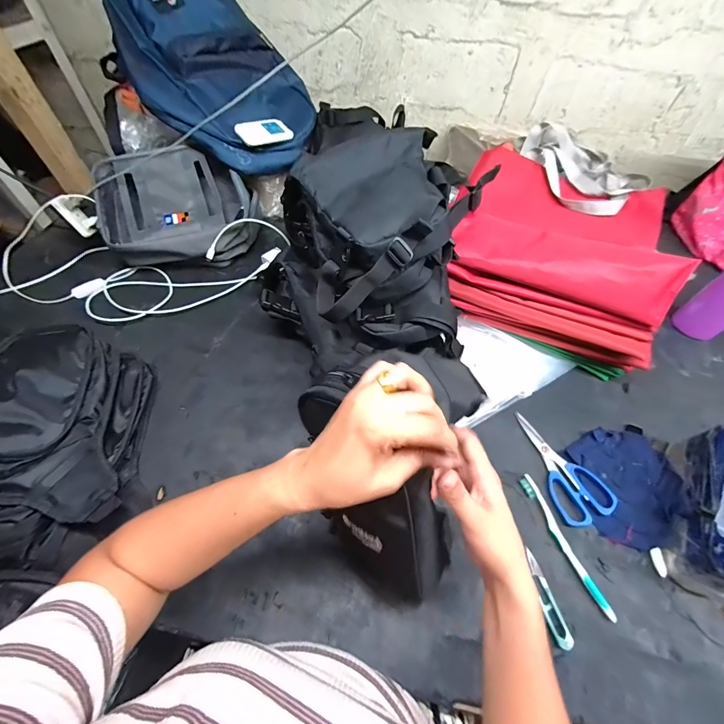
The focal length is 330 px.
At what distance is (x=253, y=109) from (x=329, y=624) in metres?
0.944

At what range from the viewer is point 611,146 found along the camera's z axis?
94.3 cm

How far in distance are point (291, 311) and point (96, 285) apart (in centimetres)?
43.0

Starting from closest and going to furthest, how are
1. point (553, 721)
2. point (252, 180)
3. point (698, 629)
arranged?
point (553, 721) < point (698, 629) < point (252, 180)

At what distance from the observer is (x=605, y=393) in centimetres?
58.7

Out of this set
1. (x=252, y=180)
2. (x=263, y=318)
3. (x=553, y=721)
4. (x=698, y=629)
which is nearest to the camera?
(x=553, y=721)

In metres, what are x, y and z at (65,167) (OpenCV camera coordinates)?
(-0.857, -0.562, 0.954)

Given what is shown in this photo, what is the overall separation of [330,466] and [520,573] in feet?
0.599

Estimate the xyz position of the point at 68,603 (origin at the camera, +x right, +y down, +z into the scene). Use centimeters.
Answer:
(-20.1, 16.6, 22.6)

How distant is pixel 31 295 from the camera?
665 mm

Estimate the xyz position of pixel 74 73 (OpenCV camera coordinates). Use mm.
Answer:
(-924, -928, 1060)

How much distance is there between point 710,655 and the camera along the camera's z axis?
391 millimetres

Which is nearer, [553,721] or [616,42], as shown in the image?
[553,721]

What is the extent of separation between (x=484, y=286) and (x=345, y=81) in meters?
0.823

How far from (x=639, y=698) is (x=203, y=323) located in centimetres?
81.0

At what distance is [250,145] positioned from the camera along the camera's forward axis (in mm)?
684

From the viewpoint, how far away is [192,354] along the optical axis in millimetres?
594

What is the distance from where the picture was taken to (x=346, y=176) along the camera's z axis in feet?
1.680

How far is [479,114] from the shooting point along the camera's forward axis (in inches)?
37.39

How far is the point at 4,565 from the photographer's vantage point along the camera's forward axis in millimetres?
385

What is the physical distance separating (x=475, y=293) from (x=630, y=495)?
387 millimetres

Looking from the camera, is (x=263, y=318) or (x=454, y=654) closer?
(x=454, y=654)

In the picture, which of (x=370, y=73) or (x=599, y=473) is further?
(x=370, y=73)
